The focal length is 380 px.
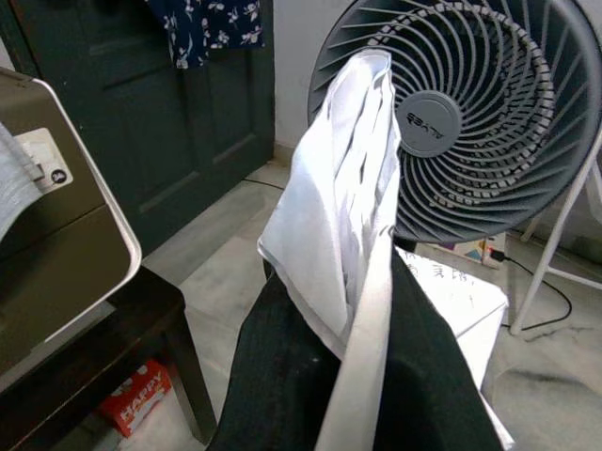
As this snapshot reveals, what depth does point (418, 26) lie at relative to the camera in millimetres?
332

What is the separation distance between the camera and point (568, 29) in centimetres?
28.9

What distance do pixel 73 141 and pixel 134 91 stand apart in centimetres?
66.7

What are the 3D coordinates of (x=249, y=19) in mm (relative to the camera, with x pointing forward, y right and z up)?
(1033, -134, 550)

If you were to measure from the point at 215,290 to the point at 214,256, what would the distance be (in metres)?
0.13

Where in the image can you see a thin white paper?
[343, 188]

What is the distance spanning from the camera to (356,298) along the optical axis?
6.3 centimetres

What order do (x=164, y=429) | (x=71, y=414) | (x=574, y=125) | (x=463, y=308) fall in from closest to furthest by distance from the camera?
(x=463, y=308)
(x=574, y=125)
(x=71, y=414)
(x=164, y=429)

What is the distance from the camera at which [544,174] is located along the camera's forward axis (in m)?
0.33

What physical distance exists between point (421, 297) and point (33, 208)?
336mm

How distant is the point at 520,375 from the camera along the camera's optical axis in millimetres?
877

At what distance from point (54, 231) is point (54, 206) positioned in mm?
21

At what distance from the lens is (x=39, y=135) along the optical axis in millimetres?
311

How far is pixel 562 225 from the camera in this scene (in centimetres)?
90.2

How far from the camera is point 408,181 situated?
38.8 cm

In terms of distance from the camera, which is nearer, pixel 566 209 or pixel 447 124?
pixel 447 124

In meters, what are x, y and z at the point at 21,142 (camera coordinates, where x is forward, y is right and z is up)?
(0.299, -0.217, 0.063)

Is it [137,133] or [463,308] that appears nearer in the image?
[463,308]
